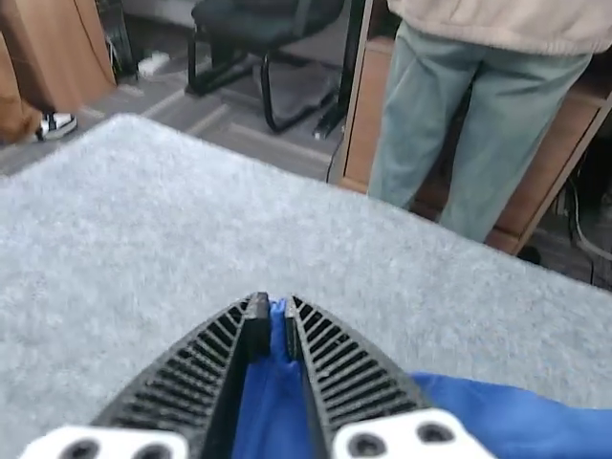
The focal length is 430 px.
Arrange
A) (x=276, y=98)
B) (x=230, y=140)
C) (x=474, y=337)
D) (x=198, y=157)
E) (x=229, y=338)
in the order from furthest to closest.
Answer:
(x=276, y=98)
(x=230, y=140)
(x=198, y=157)
(x=474, y=337)
(x=229, y=338)

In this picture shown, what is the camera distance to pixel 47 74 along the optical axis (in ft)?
5.494

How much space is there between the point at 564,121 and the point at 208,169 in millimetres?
796

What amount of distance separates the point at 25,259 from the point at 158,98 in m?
1.694

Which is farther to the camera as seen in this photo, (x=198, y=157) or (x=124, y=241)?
(x=198, y=157)

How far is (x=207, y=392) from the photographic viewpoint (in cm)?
9.0

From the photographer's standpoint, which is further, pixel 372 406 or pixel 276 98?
pixel 276 98

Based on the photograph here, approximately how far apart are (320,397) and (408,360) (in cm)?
24.6

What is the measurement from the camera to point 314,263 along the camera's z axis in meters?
0.369

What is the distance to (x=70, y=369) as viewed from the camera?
0.293 m

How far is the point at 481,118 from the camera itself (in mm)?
805

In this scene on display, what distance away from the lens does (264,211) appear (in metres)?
0.408

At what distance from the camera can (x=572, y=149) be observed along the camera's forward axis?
0.925 m

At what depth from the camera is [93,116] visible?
1.781 m

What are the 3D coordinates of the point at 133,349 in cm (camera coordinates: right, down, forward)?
(-11.3, 8.6, 30.6)

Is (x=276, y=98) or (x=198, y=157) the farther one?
(x=276, y=98)

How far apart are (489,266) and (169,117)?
164.8 centimetres

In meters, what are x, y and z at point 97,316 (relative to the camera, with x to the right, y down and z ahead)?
(-0.146, 0.066, 0.322)

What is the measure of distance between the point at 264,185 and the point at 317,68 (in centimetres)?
185.2

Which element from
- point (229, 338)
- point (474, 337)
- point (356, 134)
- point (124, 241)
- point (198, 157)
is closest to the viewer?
point (229, 338)

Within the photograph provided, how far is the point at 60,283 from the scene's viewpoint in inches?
13.35

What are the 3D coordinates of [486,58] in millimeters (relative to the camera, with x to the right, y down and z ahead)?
(319, -279, 731)

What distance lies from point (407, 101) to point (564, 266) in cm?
87.8
